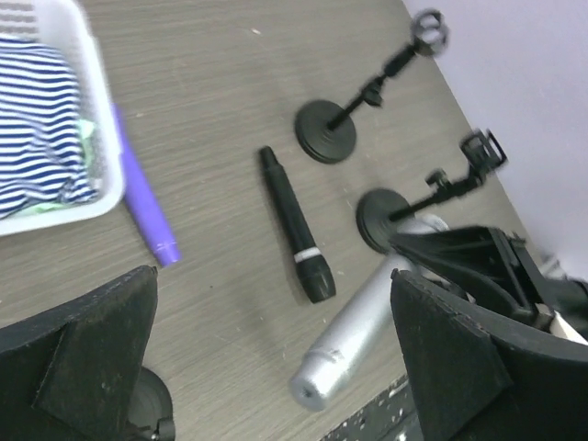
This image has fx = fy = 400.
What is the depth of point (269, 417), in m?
0.494
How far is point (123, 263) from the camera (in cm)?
47.6
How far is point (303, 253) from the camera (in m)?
0.540
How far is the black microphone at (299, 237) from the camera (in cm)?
56.8
